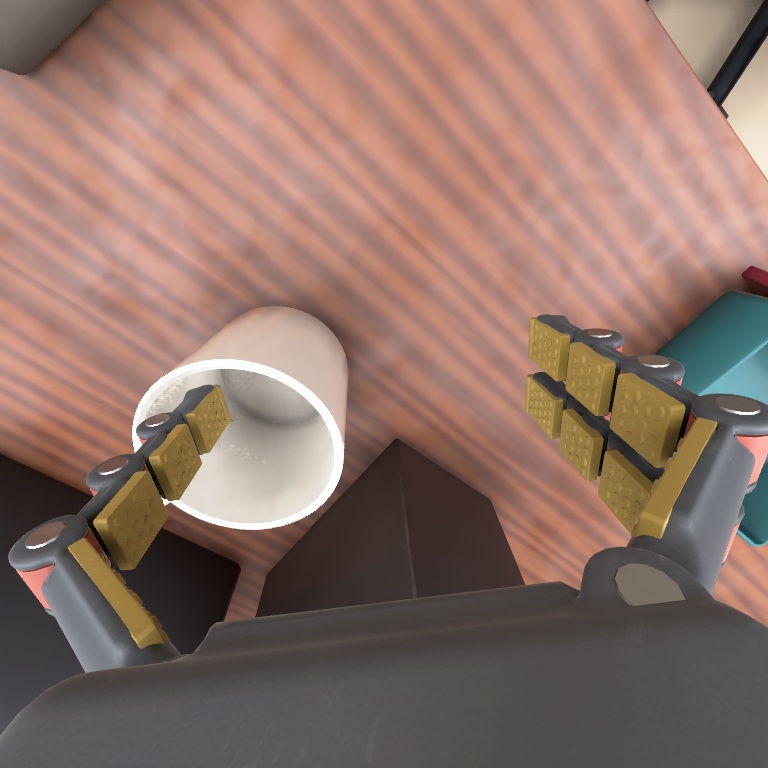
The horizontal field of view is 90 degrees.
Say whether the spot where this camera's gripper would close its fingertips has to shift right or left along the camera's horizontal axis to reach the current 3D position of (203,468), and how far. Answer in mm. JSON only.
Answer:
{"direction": "left", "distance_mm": 91}

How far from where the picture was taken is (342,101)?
0.193m

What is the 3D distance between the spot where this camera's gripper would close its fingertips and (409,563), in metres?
0.089

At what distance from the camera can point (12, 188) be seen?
0.668 ft

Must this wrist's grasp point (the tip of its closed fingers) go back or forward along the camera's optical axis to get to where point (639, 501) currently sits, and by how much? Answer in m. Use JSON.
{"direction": "back", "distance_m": 0.064}

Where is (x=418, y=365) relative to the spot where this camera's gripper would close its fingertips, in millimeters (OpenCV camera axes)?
(26, -12, 88)

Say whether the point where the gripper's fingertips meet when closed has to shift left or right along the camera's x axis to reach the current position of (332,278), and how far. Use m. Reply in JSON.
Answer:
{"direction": "left", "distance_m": 0.028}

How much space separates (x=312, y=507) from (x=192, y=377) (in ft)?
0.308

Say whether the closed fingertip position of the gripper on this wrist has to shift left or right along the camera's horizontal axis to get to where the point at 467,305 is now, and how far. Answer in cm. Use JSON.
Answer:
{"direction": "right", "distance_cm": 5.6}

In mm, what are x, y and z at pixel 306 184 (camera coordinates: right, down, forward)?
(-42, -108, 208)

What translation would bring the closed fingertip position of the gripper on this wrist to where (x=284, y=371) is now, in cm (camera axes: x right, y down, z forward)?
(-3.7, -0.5, -1.5)

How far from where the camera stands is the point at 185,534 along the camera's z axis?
0.314m

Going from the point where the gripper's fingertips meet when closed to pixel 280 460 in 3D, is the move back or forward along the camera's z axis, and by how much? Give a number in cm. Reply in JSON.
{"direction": "forward", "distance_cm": 6.1}

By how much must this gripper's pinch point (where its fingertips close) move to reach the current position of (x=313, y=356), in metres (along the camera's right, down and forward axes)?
(-0.031, -0.013, 0.017)

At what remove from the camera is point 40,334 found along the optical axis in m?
0.238

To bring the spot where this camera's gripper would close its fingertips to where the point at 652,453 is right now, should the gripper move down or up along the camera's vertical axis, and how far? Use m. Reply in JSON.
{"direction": "down", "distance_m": 0.018}

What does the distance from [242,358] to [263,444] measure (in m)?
0.104

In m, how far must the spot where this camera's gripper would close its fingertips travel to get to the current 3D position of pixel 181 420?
0.077

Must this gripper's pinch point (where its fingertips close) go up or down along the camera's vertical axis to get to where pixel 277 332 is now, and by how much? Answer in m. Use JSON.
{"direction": "up", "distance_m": 0.025}

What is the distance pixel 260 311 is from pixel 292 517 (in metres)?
0.115
